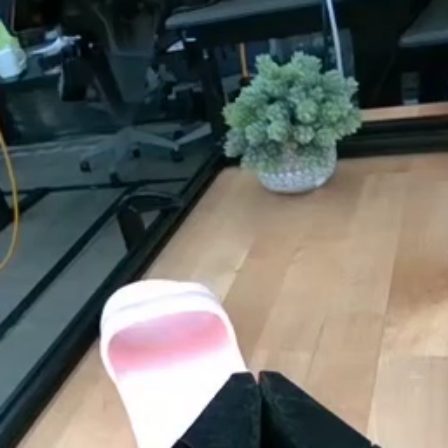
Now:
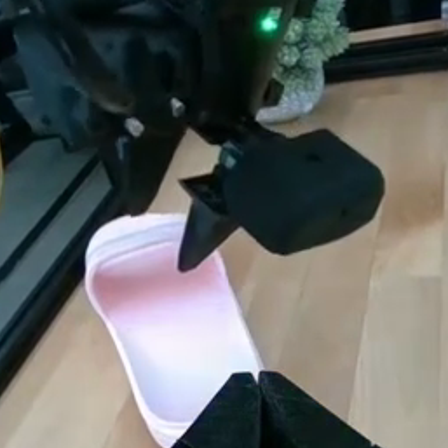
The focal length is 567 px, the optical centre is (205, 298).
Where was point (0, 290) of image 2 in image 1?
[7, 337]
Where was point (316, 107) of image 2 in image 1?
[328, 181]
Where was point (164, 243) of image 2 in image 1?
[178, 309]
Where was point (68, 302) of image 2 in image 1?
[81, 362]
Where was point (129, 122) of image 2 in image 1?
moved
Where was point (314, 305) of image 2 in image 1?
[324, 379]
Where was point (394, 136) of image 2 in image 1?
[404, 214]
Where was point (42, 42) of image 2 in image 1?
moved
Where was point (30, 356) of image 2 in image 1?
[41, 416]
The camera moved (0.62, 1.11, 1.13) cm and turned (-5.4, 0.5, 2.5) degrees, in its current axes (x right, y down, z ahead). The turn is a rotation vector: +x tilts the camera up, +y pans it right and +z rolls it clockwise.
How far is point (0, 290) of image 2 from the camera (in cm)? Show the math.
Match in image 1: (7, 337)
Lens distortion: small
Without the rotation = (7, 337) rotated by (5.4, -0.5, -2.5) degrees = (3, 292)
Disparity in x = 3 − 0 = 3 px, too small to triangulate
Depth ≈ 219.6 cm
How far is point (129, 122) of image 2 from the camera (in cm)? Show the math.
Match in image 1: it moved, so can't triangulate
Depth ≈ 22.6 cm
